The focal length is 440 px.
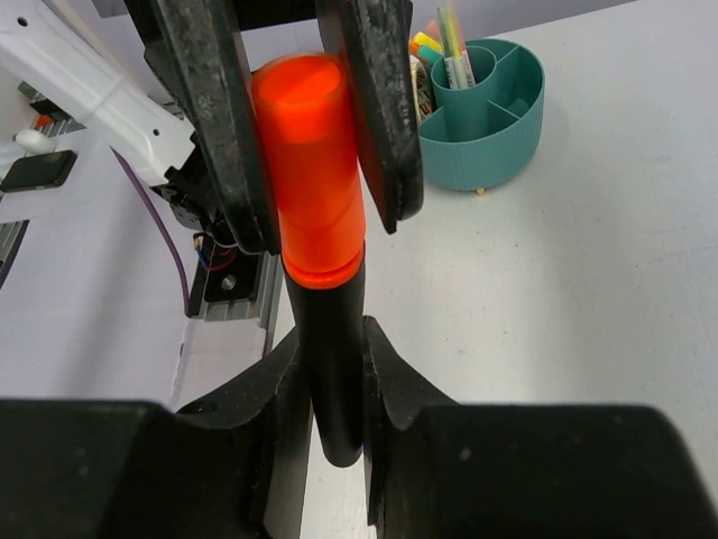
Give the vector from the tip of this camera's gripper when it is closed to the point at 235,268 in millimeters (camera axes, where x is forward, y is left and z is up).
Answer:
(397, 148, 25)

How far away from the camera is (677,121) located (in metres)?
0.461

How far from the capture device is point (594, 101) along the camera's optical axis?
0.505 meters

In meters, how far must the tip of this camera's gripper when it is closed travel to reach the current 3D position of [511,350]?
0.299

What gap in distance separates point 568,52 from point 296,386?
624 mm

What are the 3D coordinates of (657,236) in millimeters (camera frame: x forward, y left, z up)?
(411, -282, 37)

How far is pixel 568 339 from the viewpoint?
394 mm

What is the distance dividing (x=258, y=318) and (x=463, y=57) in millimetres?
353

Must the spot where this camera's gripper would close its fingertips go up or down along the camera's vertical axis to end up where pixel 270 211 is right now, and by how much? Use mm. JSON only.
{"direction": "up", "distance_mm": 26}

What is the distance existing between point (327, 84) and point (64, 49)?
0.409 metres

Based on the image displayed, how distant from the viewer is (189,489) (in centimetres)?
4.1

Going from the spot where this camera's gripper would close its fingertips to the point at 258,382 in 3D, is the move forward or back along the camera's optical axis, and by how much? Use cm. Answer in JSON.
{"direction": "back", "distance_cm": 6.1}

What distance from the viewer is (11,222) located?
0.764 meters

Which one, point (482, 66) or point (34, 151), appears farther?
point (34, 151)

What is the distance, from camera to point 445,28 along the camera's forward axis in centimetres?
42.0

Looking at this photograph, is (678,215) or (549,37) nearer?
(678,215)

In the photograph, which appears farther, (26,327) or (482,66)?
(26,327)

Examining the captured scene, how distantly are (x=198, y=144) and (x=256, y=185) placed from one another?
0.428m

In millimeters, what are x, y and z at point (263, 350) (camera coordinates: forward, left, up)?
(488, 107, -83)

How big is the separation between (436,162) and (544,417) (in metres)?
0.440

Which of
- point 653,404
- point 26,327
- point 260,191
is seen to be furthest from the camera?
point 26,327

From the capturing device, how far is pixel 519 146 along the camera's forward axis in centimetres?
43.6

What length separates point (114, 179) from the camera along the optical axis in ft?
2.407

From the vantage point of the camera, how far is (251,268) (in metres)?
0.540

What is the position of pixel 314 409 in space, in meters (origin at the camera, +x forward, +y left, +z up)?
(0.120, 0.012, -0.036)

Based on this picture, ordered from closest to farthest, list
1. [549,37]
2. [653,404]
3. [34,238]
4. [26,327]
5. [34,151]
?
[653,404]
[549,37]
[26,327]
[34,238]
[34,151]

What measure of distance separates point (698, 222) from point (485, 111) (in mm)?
224
